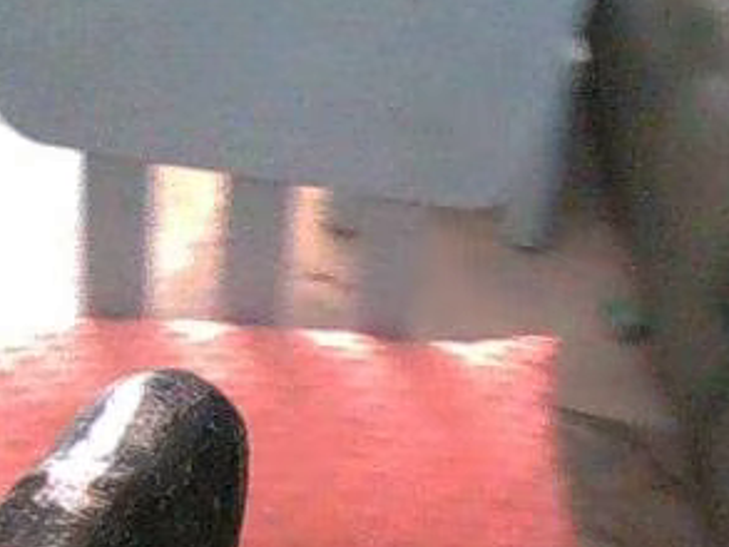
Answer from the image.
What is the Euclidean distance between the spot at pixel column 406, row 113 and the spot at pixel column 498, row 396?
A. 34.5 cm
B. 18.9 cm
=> B
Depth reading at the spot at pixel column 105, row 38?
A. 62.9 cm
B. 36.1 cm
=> A
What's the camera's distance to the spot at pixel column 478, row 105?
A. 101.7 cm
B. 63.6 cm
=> B
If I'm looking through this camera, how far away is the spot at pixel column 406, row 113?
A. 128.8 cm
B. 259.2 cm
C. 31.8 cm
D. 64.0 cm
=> D
